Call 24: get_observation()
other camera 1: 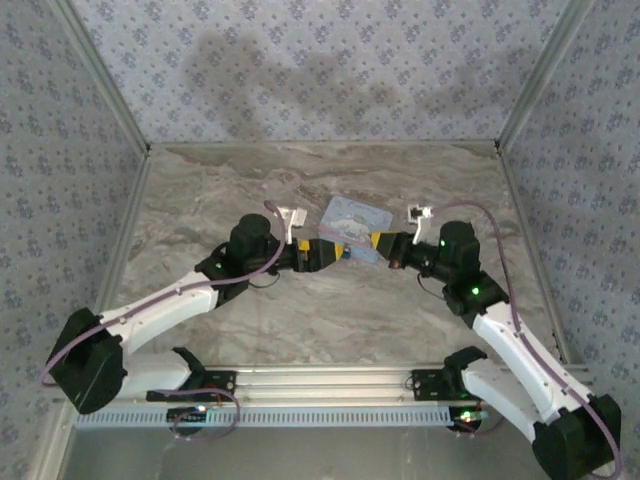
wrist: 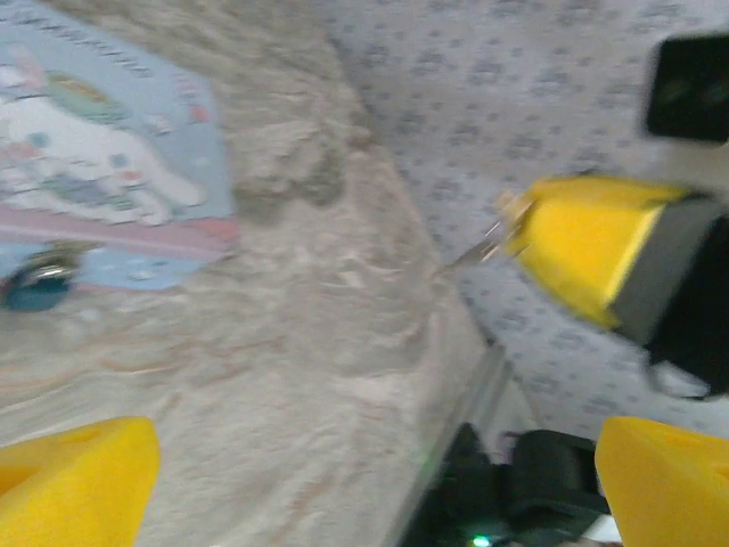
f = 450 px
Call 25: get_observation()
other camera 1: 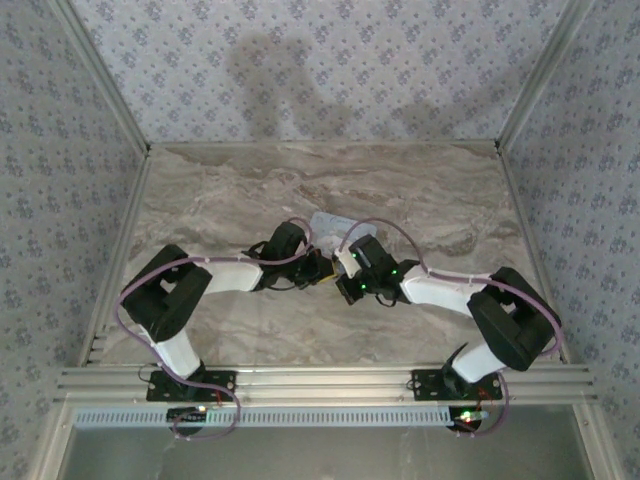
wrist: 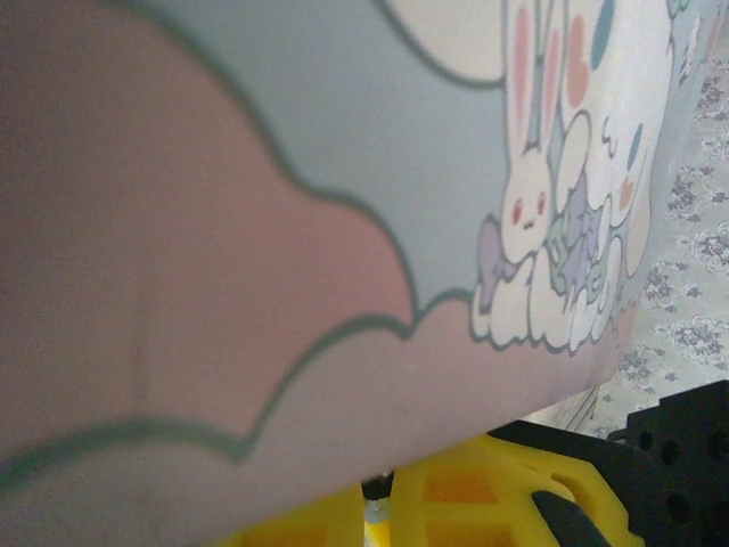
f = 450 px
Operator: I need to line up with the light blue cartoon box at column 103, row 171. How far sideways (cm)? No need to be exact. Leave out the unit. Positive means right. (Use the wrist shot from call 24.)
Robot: -13
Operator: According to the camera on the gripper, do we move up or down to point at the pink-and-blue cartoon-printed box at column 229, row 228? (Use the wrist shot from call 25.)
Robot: up
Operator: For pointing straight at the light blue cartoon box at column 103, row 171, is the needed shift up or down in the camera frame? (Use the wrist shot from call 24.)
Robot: up
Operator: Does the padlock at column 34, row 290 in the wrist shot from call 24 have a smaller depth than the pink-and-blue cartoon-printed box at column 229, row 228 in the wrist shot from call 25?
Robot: no
